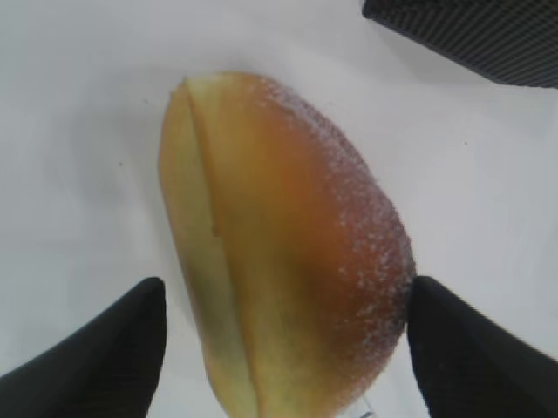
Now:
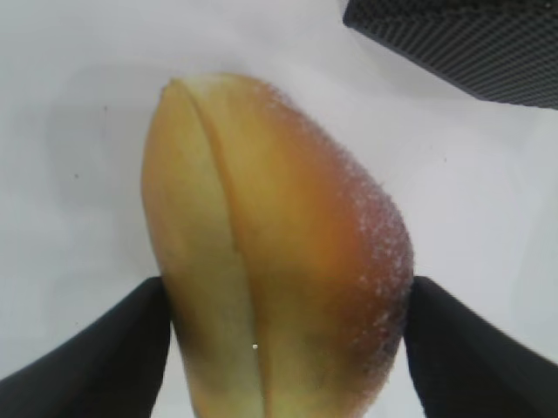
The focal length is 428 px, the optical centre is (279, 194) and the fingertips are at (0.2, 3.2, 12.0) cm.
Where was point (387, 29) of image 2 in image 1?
[404, 18]
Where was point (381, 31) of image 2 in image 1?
[399, 21]
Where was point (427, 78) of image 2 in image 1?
[446, 64]
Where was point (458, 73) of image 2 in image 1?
[475, 58]
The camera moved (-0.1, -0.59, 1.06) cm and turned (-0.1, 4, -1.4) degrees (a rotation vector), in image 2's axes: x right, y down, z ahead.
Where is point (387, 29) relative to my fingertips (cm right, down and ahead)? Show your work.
Same point in image 1: (404, 18)
Lens distortion: small
Without the rotation = (404, 18) rotated by (0.1, -4, 1.4) degrees = (376, 23)
Disparity in x = 376 − 387 = -11 px
Pixels from centre = 376 − 279 = 97 px
Depth = (focal length × move right − pixels from centre × move ahead) ÷ disparity = (428 × (-0.1) − 97 × 1.06) ÷ (-11) = (-42.8 − 102.82) ÷ (-11) = -145.62 ÷ (-11) = 13.2 cm
Right of the camera = (x − centre x) × depth ÷ focal length = (387 − 279) × 13.2 ÷ 428 = 3.3 cm
Down from the camera = (y − centre y) × depth ÷ focal length = (29 − 194) × 13.2 ÷ 428 = -5.1 cm
From the fingertips = (right, down, depth) − fingertips = (3.3, -5.1, 13.2) − (0.2, 3.2, 12.0) = (3.1, -8.3, 1.2) cm
Would the fingertips close on that exact spot? no
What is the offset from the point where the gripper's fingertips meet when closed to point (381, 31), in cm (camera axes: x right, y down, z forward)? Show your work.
Same point in image 1: (399, 21)
Lens distortion: small
Without the rotation = (399, 21) rotated by (0.1, -4, 1.4) degrees = (372, 26)
Disparity in x = 372 − 381 = -9 px, too small to triangulate
Estimated depth ≈ 13.6 cm
Right of the camera = (x − centre x) × depth ÷ focal length = (381 − 279) × 13.6 ÷ 428 = 3.2 cm
Down from the camera = (y − centre y) × depth ÷ focal length = (31 − 194) × 13.6 ÷ 428 = -5.2 cm
From the fingertips = (right, down, depth) − fingertips = (3.2, -5.2, 13.6) − (0.2, 3.2, 12.0) = (3.0, -8.4, 1.6) cm
Would the fingertips close on that exact spot? no
